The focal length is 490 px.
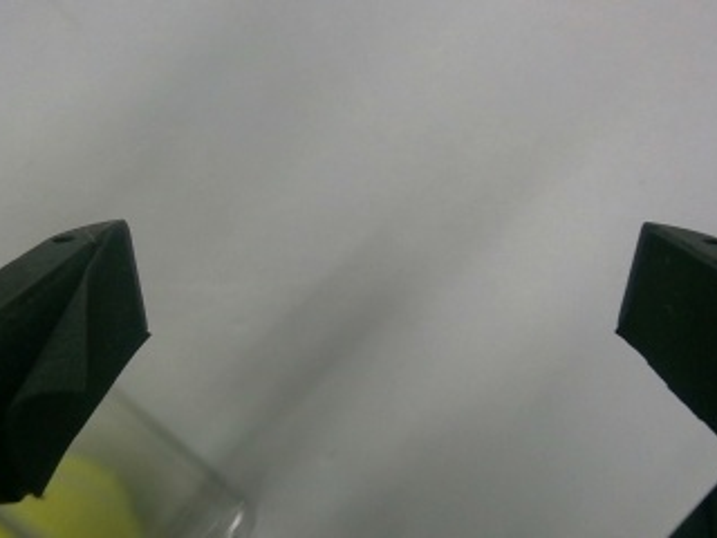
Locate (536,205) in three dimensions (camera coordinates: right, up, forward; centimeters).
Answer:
(6.5, 2.3, 17.5)

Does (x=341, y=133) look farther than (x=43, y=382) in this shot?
Yes

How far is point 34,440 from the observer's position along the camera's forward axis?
63 mm

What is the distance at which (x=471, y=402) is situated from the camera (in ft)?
0.568

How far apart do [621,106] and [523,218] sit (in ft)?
0.185

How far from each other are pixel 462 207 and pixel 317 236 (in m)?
0.053

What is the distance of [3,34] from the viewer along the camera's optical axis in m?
0.160

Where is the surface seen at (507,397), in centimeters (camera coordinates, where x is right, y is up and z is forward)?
(5.4, -4.6, 17.4)

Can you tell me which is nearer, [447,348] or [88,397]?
[88,397]

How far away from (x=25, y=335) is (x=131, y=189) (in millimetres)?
114

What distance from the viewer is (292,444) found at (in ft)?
0.551

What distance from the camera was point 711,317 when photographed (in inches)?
2.86

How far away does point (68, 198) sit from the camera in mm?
162

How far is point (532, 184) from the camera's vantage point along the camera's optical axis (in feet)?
0.575

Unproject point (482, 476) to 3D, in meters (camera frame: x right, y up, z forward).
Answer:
(0.045, -0.074, 0.173)

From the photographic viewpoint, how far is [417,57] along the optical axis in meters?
0.172

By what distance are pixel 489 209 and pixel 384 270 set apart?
0.044 meters

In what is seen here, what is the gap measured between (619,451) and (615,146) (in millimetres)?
112

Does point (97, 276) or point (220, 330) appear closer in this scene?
point (97, 276)

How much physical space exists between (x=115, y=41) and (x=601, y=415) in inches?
8.52

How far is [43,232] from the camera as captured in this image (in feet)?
0.530
